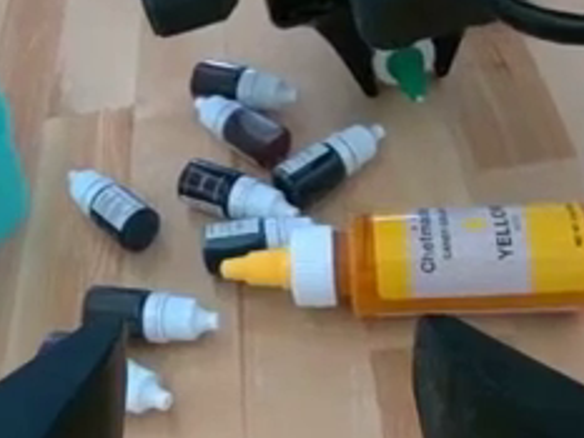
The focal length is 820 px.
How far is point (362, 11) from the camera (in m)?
0.226
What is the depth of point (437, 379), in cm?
9.5
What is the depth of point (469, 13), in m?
0.225
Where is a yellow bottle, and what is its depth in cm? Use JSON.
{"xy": [500, 256], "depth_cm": 24.8}
